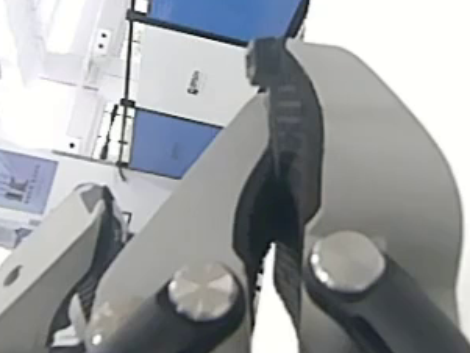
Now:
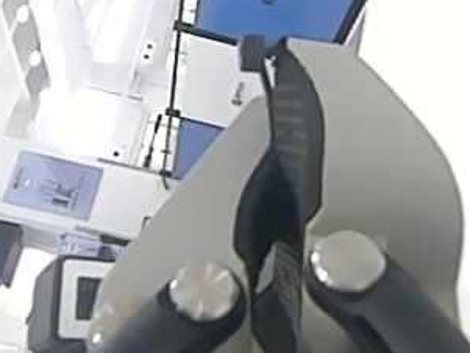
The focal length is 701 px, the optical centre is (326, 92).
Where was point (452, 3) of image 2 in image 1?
out of view
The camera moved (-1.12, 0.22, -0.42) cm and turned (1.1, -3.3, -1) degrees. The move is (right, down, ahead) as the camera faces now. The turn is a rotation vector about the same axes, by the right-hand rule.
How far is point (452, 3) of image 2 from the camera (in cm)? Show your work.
Match in image 1: out of view, so can't triangulate
Depth ≈ 42.9 cm
